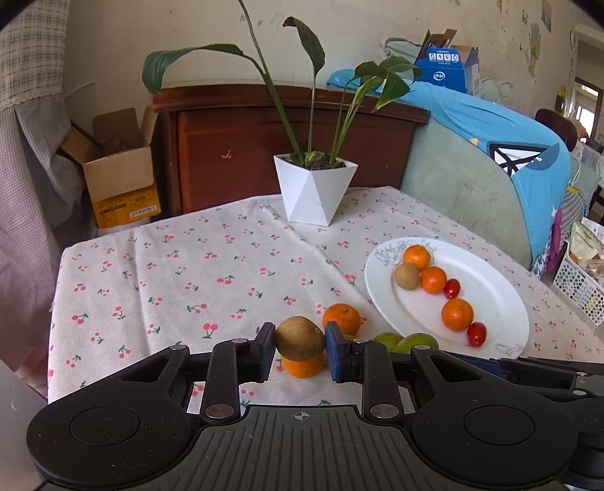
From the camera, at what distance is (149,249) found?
11.40 inches

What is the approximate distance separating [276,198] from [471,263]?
0.970 feet

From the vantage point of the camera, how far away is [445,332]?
0.233m

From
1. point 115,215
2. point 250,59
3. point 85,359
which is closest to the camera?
point 85,359

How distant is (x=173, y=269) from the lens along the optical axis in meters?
0.270

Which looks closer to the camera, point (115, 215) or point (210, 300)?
point (210, 300)

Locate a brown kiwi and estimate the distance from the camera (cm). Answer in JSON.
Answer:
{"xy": [300, 338], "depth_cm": 14.0}

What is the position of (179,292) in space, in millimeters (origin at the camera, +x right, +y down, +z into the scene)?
(-116, 29, 246)

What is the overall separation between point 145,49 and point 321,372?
75.4cm

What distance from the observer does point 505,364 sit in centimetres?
12.7

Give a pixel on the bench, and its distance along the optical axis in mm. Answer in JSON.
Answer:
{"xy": [189, 272], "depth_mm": 271}

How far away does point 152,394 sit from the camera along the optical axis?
6.1cm

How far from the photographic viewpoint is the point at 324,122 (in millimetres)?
387

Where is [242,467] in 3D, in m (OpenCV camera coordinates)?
(-0.012, 0.039, 0.042)

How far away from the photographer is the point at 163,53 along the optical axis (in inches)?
6.95

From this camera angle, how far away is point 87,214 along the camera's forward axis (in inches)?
15.62

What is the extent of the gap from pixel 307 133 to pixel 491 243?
0.372 metres

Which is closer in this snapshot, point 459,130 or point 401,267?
point 401,267

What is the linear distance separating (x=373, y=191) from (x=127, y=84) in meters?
0.635
